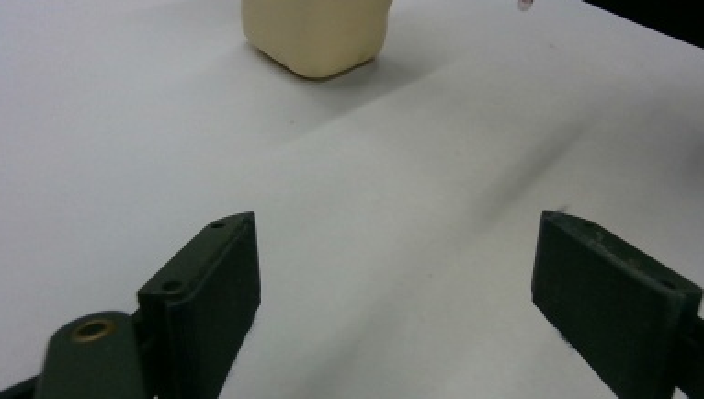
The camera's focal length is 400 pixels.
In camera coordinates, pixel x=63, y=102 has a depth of 22.9 cm.
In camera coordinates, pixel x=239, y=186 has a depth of 20.3 cm.
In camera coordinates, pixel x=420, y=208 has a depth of 20.8 cm.
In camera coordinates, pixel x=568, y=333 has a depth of 8.7 cm.
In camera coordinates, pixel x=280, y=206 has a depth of 19.7 cm.
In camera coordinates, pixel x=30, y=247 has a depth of 16.6 cm.
